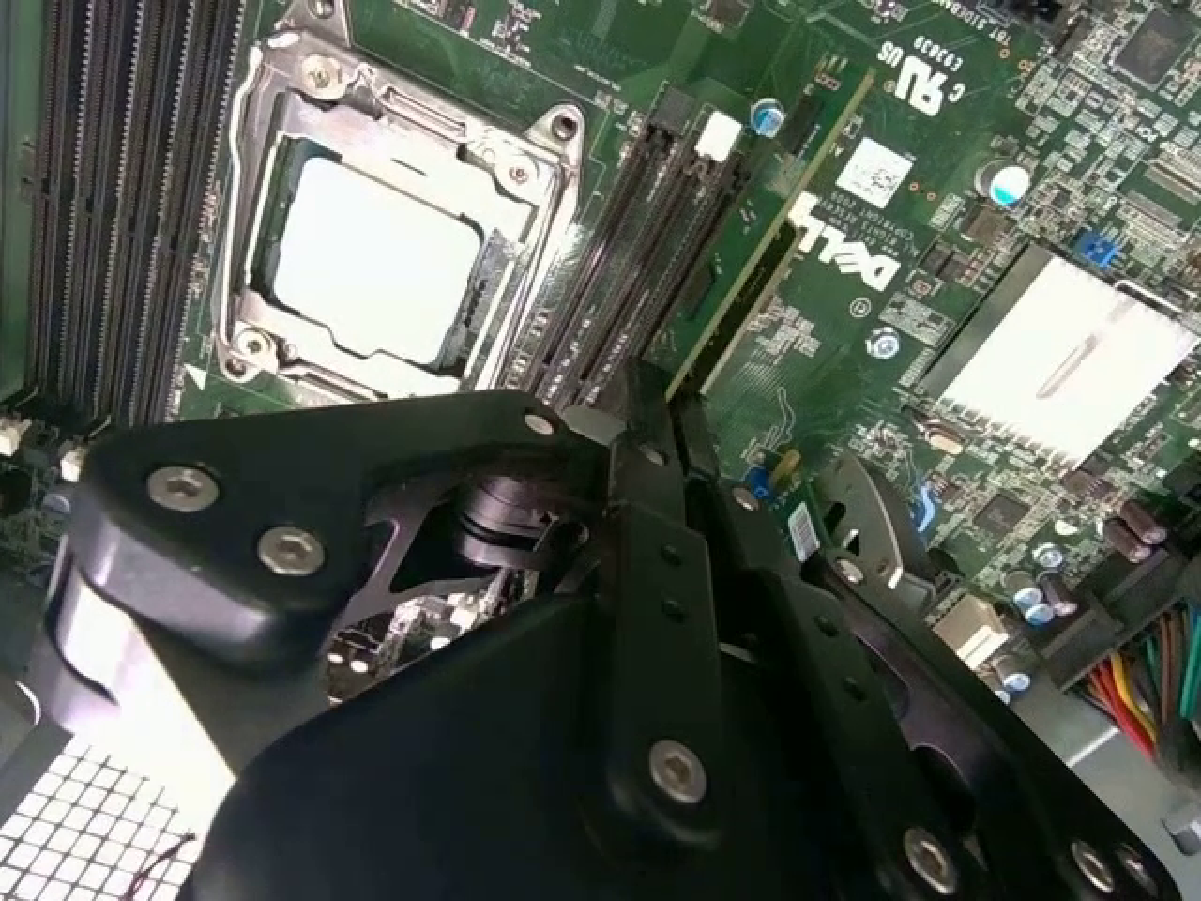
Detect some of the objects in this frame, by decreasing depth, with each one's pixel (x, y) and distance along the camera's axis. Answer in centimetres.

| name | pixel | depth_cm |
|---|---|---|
| cylindrical capacitor | [1010, 672] | 23.2 |
| cylindrical capacitor | [1025, 594] | 21.6 |
| cylindrical capacitor | [1055, 590] | 21.5 |
| cylindrical capacitor | [1117, 534] | 20.6 |
| cylindrical capacitor | [757, 479] | 20.5 |
| cylindrical capacitor | [1141, 522] | 20.0 |
| colored wire bundle | [1147, 687] | 19.6 |
| black RAM slot | [87, 331] | 19.6 |
| black RAM slot | [55, 291] | 19.1 |
| green computer motherboard | [952, 246] | 17.3 |
| black RAM slot | [205, 111] | 16.6 |
| cylindrical capacitor | [1004, 183] | 15.8 |
| black RAM slot | [164, 25] | 15.7 |
| cylindrical capacitor | [768, 115] | 15.5 |

